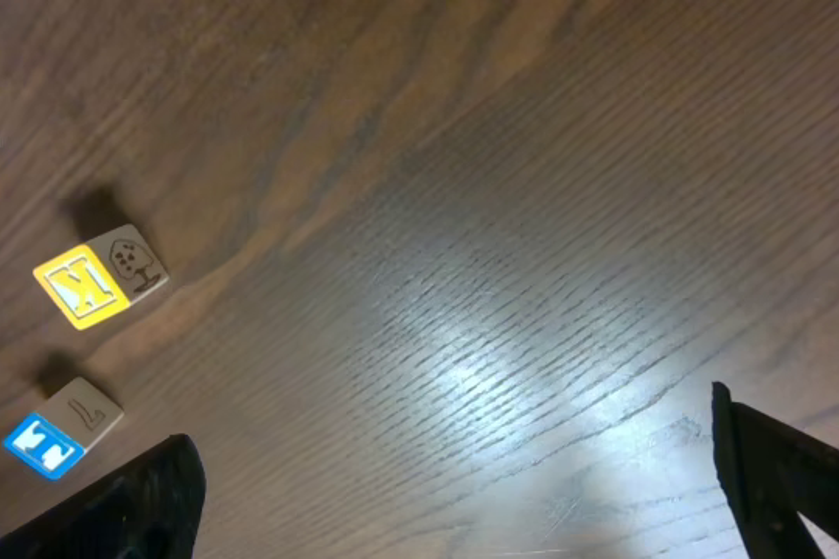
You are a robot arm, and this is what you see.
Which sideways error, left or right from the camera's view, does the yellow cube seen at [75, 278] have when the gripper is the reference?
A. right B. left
B. left
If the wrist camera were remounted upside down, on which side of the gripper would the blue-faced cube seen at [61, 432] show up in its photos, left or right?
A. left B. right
B. right
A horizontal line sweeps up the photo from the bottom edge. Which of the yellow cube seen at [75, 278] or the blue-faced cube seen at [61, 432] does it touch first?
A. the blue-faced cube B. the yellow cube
A. the blue-faced cube
